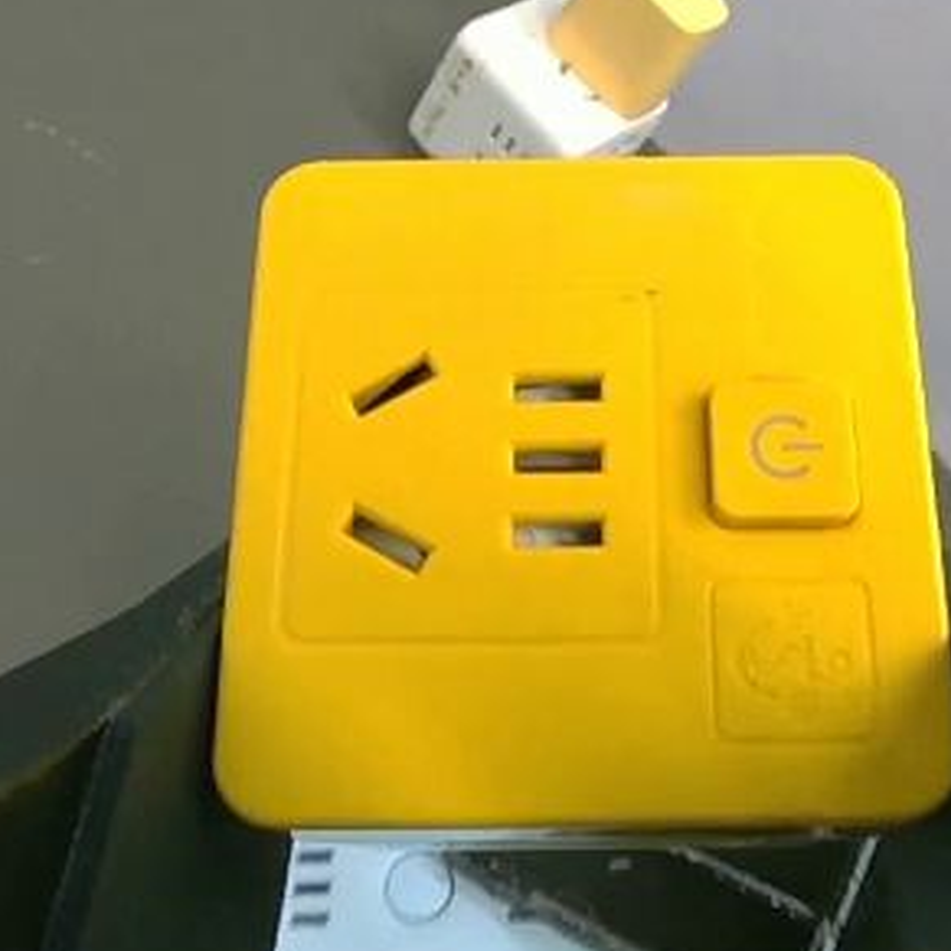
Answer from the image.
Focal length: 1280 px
If the yellow plug @ (x=645, y=11) were shoved to the right across the picture, would it head toward the middle or the edge?
a. the edge
b. the middle
a
If you push the yellow plug @ (x=645, y=11) toward the centre of the photo, on which side of it are you, left or right?
a. left
b. right
b
